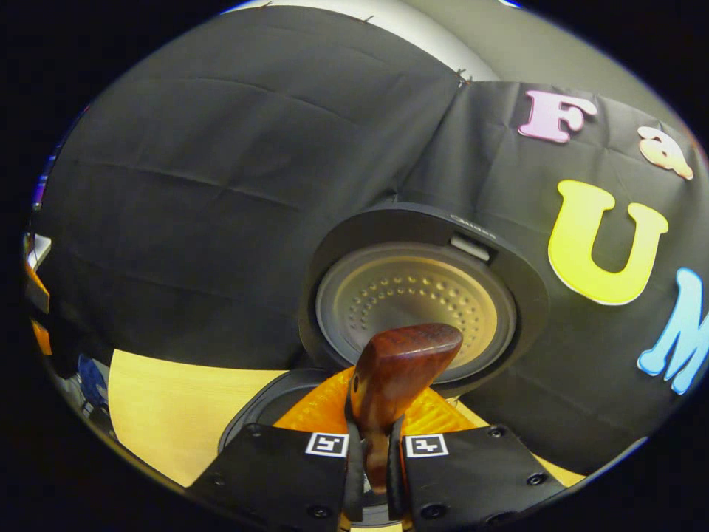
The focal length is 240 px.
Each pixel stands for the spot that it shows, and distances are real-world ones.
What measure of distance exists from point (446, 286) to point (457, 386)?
0.469 ft

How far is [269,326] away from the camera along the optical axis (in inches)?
38.52

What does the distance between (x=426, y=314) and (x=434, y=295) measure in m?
0.026

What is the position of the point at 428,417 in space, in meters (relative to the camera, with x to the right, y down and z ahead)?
(0.031, 0.076, 0.081)

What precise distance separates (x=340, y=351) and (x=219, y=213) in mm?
669

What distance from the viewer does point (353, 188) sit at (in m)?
0.812

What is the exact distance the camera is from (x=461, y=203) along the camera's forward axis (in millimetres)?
641

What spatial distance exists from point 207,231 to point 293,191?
0.332 meters

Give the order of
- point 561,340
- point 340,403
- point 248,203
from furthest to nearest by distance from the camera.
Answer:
point 248,203 → point 561,340 → point 340,403

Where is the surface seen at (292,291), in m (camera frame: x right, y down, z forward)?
(-0.256, 0.116, 0.940)

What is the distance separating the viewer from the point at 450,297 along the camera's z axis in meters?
0.201

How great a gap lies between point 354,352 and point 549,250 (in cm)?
52.6

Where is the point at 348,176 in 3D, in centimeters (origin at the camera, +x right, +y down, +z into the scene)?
(-2.7, -36.2, 79.1)

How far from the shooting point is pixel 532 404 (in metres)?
0.360

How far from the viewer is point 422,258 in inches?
7.41

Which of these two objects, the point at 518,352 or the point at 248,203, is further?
the point at 248,203

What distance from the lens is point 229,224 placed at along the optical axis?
70.5 centimetres

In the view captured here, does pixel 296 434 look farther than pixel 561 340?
No

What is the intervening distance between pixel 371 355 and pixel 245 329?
3.343ft

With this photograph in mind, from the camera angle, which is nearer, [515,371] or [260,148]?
[515,371]

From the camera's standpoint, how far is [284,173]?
708 mm

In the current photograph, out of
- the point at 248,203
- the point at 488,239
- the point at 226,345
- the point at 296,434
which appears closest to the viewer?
the point at 296,434

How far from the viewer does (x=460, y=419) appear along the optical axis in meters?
0.076
